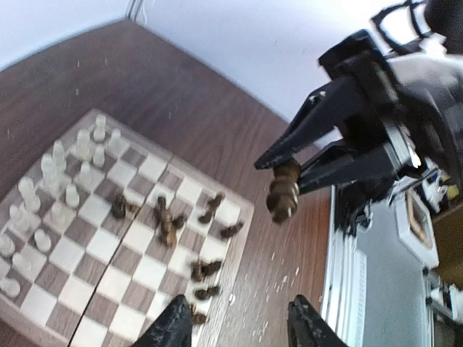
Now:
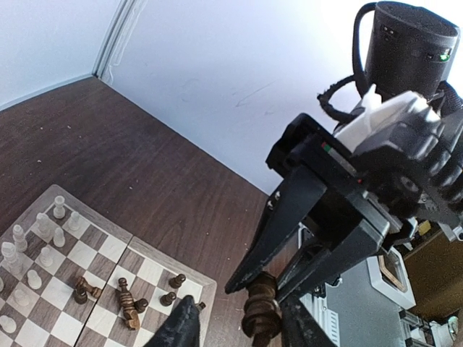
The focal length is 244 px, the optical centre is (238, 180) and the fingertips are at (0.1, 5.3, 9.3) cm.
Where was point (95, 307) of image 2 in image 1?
[133, 222]
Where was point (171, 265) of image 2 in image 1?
[210, 184]
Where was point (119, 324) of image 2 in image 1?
[156, 240]
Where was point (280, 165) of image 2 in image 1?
[331, 68]
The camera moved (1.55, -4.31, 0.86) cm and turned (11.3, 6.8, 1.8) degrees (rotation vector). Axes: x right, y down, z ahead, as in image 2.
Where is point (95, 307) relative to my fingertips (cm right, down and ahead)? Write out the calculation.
In image 1: (133, 222)
Lens distortion: too large to triangulate
Estimated depth: about 21.8 cm
Right of the camera: about -16.1 cm
Down from the camera: about 14.3 cm
Offset = (right, down, depth) - fingertips = (-16.1, 14.3, 21.8) - (0.1, 5.3, 9.3) = (-16.2, 9.0, 12.5) cm
Between the fingers? no
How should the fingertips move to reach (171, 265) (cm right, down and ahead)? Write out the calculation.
In image 1: (210, 184)
Lens distortion: too large to triangulate
Estimated depth: about 32.1 cm
Right of the camera: about -9.5 cm
Down from the camera: about 12.0 cm
Offset = (right, down, depth) - fingertips = (-9.5, 12.0, 32.1) - (0.1, 5.3, 9.3) = (-9.6, 6.7, 22.8) cm
Between the fingers? no
